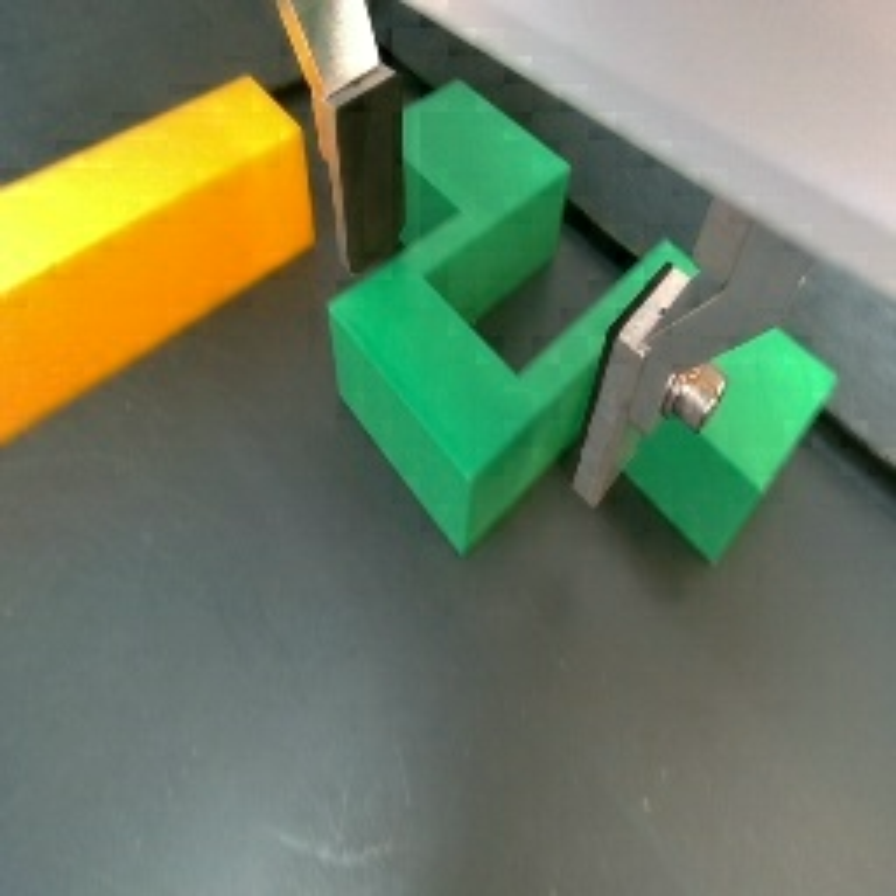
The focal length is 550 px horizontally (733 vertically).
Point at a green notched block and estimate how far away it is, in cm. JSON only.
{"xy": [467, 435], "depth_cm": 14.0}
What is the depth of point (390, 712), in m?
0.138
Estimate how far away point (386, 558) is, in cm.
15.7
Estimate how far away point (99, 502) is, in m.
0.162
